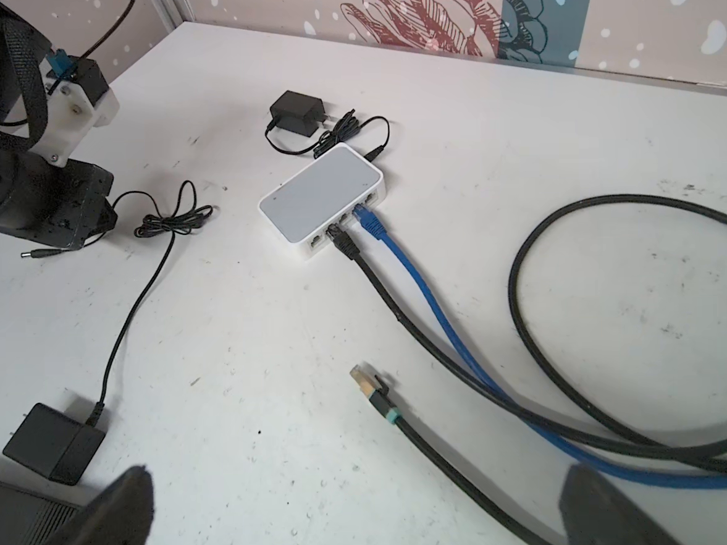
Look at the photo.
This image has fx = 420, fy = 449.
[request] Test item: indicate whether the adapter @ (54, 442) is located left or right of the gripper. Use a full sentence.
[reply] For alignment with the adapter @ (54, 442), the direction of travel is left.
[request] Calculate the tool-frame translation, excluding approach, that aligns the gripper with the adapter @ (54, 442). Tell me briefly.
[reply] It's 8.0 in left and 5.9 in down.
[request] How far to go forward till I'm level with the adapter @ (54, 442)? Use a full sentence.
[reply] Only counting the approach direction, the adapter @ (54, 442) is forward of the fingertip plane by 5.3 in.
